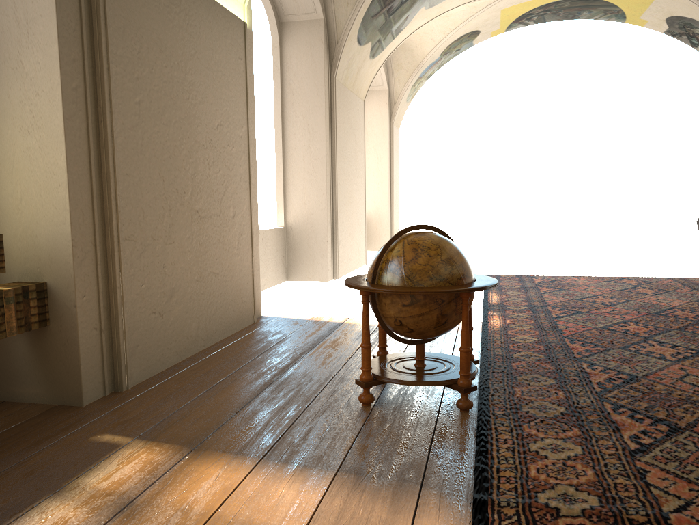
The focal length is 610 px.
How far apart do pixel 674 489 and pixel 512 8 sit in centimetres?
1754

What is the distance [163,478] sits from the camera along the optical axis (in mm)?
3643

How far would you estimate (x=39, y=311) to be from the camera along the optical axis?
15.9 ft

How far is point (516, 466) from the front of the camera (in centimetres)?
368

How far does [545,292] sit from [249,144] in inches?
227

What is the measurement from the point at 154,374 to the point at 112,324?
0.81m

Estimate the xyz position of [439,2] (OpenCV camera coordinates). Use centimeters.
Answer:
(222, -674, 1500)

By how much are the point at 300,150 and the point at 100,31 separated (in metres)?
7.49

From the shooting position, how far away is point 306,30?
39.6ft

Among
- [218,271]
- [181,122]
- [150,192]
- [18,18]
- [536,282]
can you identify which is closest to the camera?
[18,18]

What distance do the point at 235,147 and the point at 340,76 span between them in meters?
5.99

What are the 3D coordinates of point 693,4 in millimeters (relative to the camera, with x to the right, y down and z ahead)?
(9403, -7367, 16526)

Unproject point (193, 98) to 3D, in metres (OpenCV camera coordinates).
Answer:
(-1.69, -1.90, 6.56)

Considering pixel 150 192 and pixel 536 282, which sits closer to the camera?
pixel 150 192

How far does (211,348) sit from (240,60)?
3.70 meters

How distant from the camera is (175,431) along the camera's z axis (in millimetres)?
4410

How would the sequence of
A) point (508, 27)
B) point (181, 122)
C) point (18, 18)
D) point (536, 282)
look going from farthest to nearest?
point (508, 27), point (536, 282), point (181, 122), point (18, 18)

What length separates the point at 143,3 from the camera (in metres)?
5.60

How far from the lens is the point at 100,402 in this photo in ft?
16.6

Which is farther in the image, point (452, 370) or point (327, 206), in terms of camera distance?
point (327, 206)

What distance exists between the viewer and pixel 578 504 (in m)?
3.20

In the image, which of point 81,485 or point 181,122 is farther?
point 181,122

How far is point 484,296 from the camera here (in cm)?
1022
